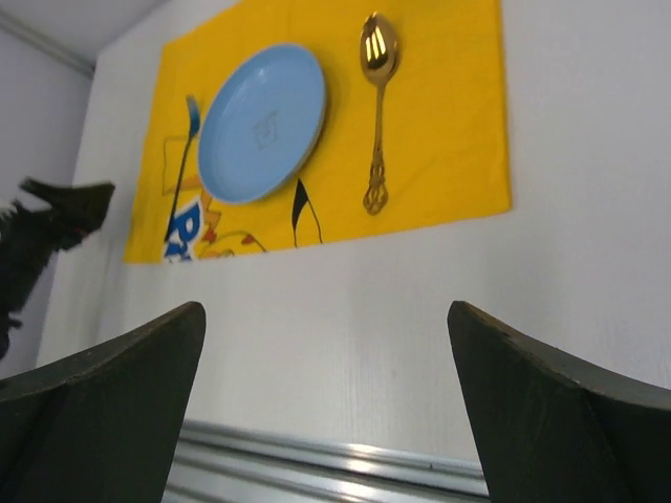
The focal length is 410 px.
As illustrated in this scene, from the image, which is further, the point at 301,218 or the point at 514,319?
the point at 301,218

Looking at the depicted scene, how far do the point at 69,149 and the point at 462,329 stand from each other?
986 millimetres

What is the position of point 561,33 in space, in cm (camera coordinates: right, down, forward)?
(18.1, -17.8, 32.5)

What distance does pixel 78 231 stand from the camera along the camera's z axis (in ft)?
1.809

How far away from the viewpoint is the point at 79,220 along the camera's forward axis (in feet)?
1.772

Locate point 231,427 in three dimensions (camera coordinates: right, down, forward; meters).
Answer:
(-0.109, 0.179, 0.426)

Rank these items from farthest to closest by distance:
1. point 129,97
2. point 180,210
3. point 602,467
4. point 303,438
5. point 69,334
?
point 129,97
point 69,334
point 180,210
point 303,438
point 602,467

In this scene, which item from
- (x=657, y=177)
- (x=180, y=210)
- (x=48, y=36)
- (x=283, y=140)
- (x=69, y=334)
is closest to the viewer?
(x=657, y=177)

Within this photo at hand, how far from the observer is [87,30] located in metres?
0.826

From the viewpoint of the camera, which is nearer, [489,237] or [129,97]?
[489,237]

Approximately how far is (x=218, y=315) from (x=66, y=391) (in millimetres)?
413

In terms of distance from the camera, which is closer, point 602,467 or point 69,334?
point 602,467

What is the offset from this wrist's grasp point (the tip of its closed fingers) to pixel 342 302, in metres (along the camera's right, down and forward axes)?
(0.010, 0.024, 0.234)

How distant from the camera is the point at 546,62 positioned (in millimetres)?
326

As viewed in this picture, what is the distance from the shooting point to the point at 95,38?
33.22 inches

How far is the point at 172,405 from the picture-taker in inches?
4.70

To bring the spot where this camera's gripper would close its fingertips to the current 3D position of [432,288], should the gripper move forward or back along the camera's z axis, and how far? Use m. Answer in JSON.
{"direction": "forward", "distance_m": 0.188}

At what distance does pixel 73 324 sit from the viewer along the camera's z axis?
0.665 m

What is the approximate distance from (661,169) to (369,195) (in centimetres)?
22.1

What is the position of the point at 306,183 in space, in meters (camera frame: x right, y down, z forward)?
(-0.031, -0.076, 0.442)

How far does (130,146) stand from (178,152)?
0.158 metres

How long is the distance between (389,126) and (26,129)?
0.793m

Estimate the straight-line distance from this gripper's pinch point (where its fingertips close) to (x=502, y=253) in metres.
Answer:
0.210

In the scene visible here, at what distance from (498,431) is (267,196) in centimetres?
40.0

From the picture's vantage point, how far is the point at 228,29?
1.987 ft

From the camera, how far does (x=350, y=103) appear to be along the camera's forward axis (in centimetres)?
43.3

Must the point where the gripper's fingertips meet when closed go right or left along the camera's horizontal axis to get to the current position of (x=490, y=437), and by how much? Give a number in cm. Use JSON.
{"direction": "right", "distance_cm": 4.7}
